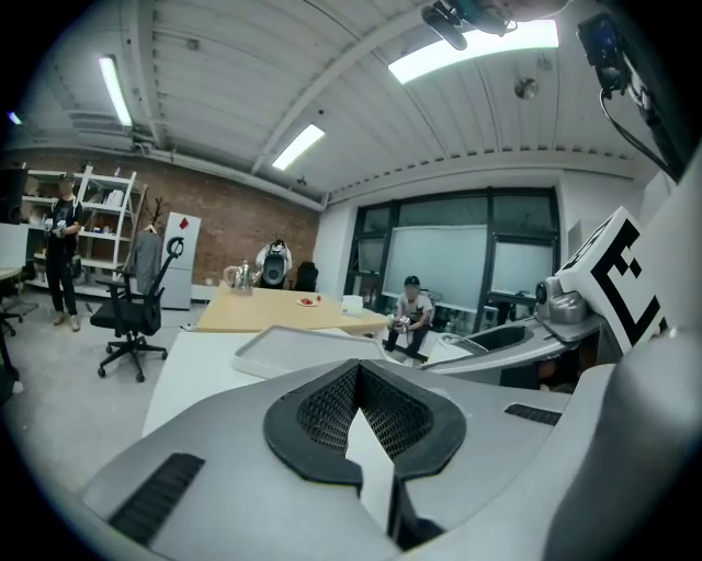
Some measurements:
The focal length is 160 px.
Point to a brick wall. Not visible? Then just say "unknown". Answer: (235,225)
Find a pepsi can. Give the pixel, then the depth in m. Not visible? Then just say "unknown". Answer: unknown
